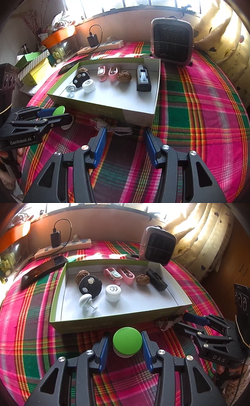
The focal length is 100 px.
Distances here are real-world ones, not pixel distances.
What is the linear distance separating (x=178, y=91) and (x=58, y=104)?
0.901 ft

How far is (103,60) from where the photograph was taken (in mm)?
233

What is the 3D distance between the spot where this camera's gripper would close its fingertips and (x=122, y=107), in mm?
45

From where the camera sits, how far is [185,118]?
0.128 m

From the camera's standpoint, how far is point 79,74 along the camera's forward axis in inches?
8.34

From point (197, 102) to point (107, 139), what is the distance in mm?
166

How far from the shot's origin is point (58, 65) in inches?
17.90

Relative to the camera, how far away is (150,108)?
0.488 feet

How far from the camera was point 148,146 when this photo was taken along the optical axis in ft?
0.294

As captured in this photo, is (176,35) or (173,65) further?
(173,65)

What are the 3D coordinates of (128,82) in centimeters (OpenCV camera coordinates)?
(0.9, -4.7, 20.0)

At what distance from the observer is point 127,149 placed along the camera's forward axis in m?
0.117

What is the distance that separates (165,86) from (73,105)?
7.13 inches

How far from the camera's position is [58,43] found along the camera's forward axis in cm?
40.5

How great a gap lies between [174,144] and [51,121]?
6.89 inches

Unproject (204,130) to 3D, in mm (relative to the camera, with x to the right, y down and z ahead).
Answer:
(124, 40, 106)

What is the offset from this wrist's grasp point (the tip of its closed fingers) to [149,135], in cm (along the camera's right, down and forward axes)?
(2.5, -0.3, -3.2)

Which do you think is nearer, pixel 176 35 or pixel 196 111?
pixel 196 111

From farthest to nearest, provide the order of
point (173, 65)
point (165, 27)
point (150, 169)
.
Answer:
1. point (173, 65)
2. point (165, 27)
3. point (150, 169)

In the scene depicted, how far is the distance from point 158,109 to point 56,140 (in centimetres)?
19.1

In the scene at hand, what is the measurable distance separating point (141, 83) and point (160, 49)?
13.6 cm

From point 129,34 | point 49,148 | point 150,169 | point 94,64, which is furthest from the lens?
point 129,34

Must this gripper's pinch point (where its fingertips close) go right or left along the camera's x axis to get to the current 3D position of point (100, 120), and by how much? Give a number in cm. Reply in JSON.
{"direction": "left", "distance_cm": 3.7}

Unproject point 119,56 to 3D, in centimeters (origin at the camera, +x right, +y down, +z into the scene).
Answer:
(-1.6, -17.0, 30.8)

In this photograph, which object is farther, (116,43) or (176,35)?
(116,43)

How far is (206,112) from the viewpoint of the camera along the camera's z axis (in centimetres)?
12.3

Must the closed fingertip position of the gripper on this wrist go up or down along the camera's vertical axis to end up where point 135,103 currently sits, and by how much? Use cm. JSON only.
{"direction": "up", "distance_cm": 3.8}
